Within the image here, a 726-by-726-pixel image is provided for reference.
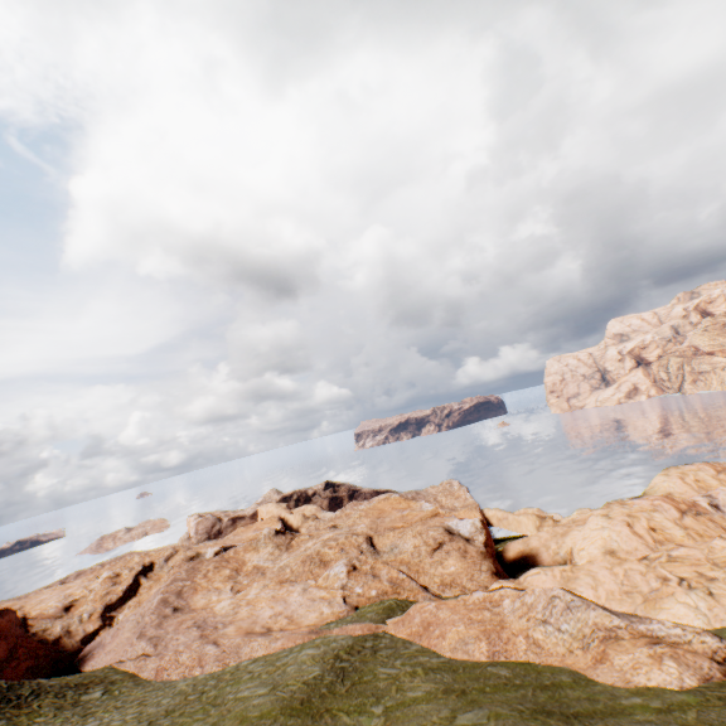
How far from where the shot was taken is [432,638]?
23.4m

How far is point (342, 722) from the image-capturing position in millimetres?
15860

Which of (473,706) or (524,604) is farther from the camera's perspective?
(524,604)

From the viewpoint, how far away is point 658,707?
13.6 metres

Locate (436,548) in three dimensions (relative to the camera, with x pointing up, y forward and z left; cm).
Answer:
(-1897, 4110, -733)

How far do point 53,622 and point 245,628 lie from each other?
115 feet

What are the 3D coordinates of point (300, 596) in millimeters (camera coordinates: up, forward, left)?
(-21513, 36959, 5749)

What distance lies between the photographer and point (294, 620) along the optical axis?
109 ft

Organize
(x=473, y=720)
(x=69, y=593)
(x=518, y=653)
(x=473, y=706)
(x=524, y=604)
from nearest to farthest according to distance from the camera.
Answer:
(x=473, y=720) → (x=473, y=706) → (x=518, y=653) → (x=524, y=604) → (x=69, y=593)

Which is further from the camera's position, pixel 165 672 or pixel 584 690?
pixel 165 672

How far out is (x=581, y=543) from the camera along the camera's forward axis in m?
33.1

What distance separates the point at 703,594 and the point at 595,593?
17.5 ft

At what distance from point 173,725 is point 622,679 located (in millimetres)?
19164

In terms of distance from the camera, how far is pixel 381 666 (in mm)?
21258

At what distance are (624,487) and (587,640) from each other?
2844 inches

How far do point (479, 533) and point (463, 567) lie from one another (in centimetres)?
516

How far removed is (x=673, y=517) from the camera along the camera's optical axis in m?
31.9

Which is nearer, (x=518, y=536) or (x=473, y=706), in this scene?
(x=473, y=706)

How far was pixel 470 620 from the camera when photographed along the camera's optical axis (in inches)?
924

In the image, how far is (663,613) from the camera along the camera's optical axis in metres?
22.1

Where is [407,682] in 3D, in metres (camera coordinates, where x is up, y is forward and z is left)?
(-14.67, 18.68, -2.00)

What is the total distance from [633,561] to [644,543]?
5.39m

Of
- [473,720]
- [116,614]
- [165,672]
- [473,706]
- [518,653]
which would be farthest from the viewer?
[116,614]
